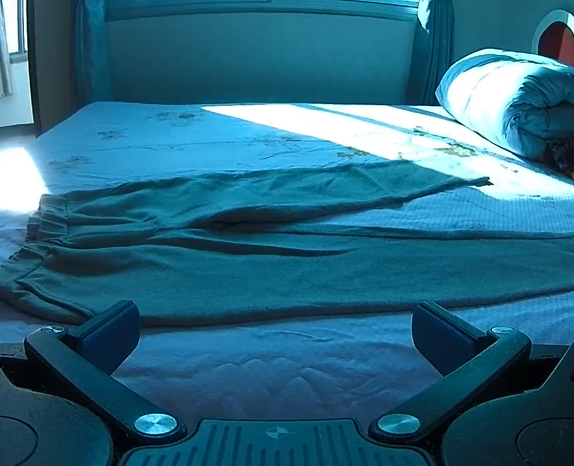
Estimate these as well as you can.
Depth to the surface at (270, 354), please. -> Approximately 37 cm.
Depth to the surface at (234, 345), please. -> Approximately 38 cm.
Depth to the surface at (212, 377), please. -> Approximately 34 cm.
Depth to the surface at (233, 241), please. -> Approximately 54 cm.
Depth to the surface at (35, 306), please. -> Approximately 39 cm.
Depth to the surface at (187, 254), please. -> Approximately 52 cm.
